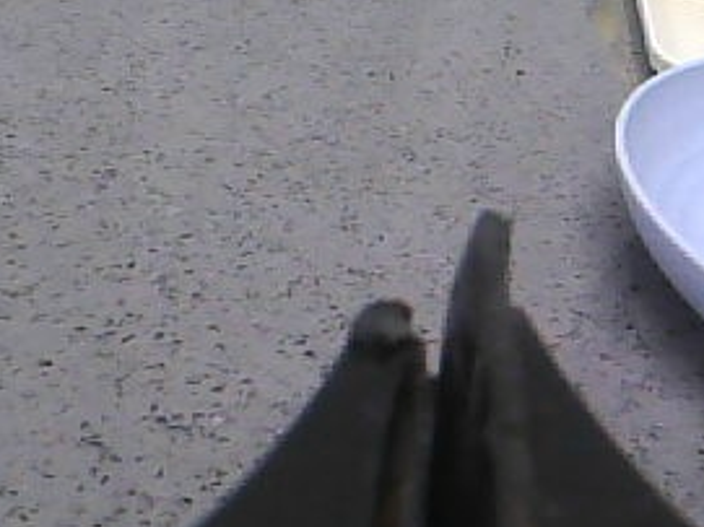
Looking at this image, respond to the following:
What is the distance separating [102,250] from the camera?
0.315m

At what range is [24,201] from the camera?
1.088 ft

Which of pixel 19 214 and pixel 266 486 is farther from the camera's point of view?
pixel 19 214

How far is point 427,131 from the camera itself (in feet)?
1.306

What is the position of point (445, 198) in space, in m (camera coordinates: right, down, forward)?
(0.026, -0.018, 0.359)

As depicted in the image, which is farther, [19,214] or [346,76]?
[346,76]

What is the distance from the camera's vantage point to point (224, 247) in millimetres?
321

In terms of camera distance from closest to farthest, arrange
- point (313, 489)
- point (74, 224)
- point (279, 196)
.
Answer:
point (313, 489) < point (74, 224) < point (279, 196)

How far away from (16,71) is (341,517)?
0.347 m

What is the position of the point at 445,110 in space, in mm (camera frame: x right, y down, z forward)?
(31, -50, 415)

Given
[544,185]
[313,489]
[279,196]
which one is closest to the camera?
[313,489]

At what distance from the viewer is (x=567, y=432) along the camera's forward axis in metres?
0.096

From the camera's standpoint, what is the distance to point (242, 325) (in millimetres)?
293

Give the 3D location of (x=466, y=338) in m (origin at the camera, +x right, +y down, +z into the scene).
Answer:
(0.010, 0.007, 0.118)

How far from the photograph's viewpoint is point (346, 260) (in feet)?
1.058

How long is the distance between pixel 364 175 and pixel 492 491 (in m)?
0.279

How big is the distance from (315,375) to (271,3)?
0.244 meters

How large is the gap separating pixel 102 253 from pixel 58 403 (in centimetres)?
6.0

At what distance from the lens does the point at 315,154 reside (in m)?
0.374

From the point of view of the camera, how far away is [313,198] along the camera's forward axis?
350 mm
